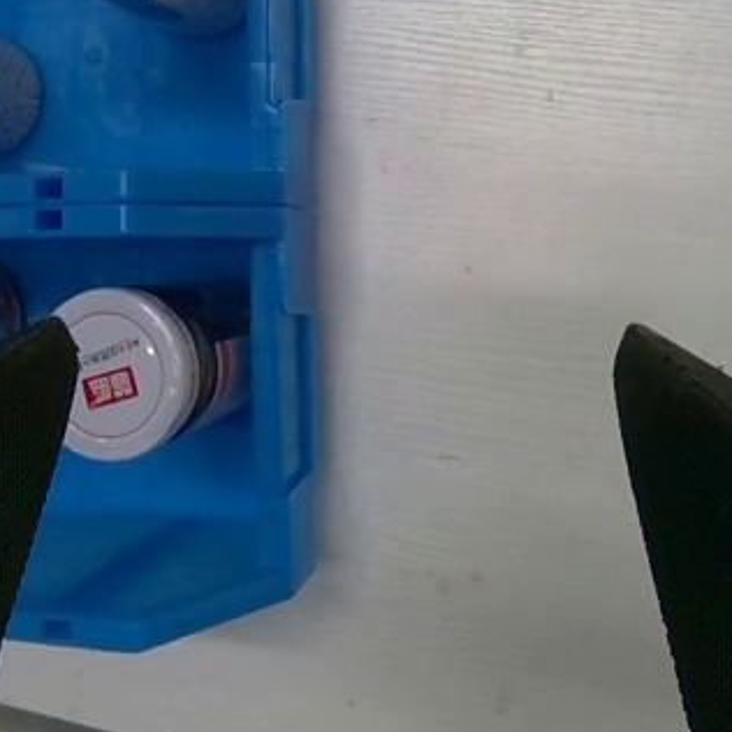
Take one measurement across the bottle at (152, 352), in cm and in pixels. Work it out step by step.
True span ~ 5.3 cm
Edge pixels: (152, 295), (152, 448)
Apparent span = 448 - 295 = 153 px
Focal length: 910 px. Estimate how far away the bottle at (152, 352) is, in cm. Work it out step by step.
Depth = focal length * true span / apparent span = 910 * 5.3 / 153 = 31.5 cm
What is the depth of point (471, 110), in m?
0.39
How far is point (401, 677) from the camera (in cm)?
39.4
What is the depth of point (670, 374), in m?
0.12
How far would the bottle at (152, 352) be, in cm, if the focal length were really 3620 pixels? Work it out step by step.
Depth = focal length * true span / apparent span = 3620 * 5.3 / 153 = 125.4 cm
